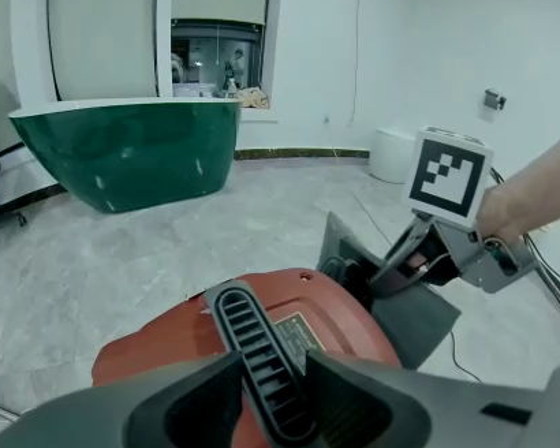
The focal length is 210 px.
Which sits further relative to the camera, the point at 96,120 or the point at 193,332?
the point at 96,120

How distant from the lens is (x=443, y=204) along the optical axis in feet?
0.483

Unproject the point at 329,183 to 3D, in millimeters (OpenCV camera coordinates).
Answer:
(380, -313, 1579)

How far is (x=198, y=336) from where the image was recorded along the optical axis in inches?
4.86

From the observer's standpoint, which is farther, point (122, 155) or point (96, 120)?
point (122, 155)

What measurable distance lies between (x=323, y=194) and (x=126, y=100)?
1.449 metres

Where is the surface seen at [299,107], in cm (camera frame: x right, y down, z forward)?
(18.1, -105.1, 177.5)

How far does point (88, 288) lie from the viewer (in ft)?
1.906

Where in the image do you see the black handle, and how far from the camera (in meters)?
(264, 365), 0.096 meters

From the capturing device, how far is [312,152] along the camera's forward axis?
6.782ft

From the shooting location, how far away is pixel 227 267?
2.529 feet

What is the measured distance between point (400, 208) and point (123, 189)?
1.751 metres

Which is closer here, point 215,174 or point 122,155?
point 122,155

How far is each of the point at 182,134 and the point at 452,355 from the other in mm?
1448

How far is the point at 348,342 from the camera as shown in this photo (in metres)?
0.153

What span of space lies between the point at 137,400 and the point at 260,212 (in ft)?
3.555

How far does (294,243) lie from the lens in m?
0.931

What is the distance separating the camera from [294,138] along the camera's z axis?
192.9 cm
